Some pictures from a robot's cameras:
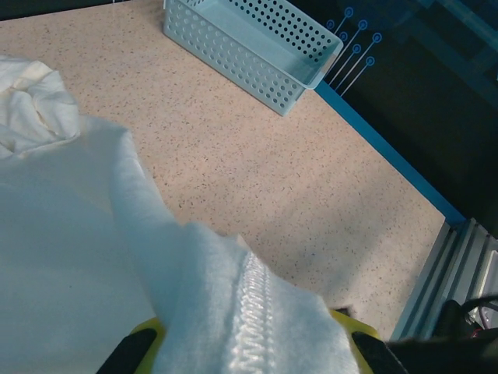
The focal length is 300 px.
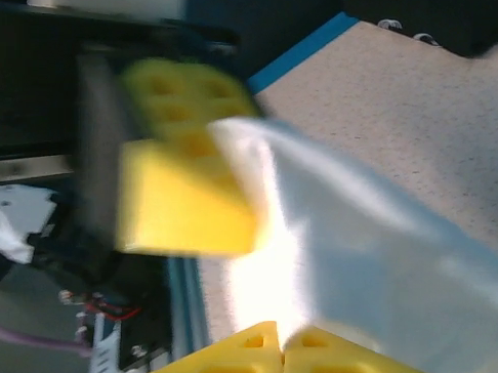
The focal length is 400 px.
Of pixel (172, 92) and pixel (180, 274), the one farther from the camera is pixel (180, 274).
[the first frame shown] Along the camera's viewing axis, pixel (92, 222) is 33 centimetres out.
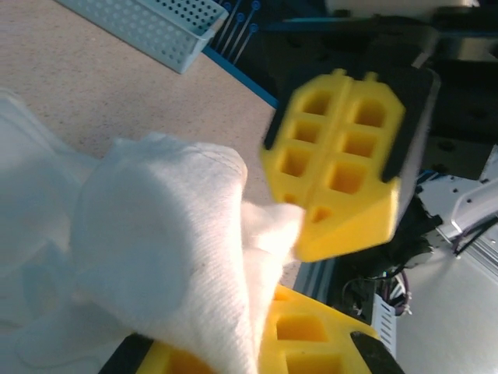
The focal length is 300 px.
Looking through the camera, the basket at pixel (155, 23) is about 50 centimetres away.
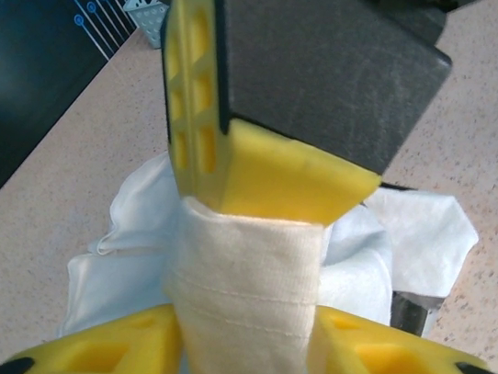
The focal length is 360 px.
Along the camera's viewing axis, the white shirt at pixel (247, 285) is 7 centimetres out.
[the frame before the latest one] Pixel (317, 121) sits 11 centimetres from the camera.
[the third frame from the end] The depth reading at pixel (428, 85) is 43 centimetres.
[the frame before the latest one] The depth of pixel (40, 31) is 44 centimetres.
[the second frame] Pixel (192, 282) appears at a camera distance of 46 centimetres.
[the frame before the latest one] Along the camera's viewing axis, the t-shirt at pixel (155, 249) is 6 centimetres out.
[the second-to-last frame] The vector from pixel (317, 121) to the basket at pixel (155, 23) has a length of 50 centimetres.
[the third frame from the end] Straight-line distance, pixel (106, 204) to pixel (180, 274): 37 centimetres.
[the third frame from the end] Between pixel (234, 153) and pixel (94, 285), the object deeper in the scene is pixel (94, 285).
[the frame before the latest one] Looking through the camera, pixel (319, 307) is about 7 centimetres away.
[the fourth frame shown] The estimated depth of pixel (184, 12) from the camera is 8 centimetres.
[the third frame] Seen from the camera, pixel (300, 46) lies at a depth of 13 centimetres.
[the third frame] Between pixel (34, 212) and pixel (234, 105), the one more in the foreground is pixel (34, 212).
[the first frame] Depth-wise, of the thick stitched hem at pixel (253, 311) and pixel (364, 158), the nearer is the thick stitched hem at pixel (253, 311).
